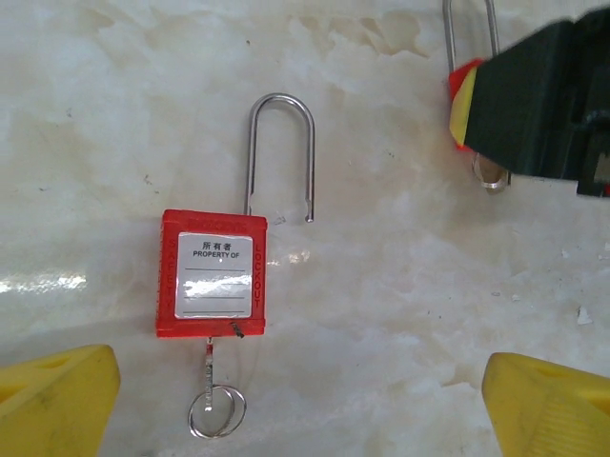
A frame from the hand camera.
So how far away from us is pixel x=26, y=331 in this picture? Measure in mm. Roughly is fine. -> 129 millimetres
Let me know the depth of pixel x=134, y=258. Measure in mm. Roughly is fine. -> 144 millimetres
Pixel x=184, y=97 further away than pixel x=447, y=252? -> no
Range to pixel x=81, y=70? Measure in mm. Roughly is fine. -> 144 millimetres
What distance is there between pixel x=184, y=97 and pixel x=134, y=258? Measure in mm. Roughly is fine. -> 70 millimetres
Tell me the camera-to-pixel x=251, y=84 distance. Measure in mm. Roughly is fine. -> 171 millimetres
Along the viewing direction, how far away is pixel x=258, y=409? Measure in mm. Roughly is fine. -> 156 millimetres
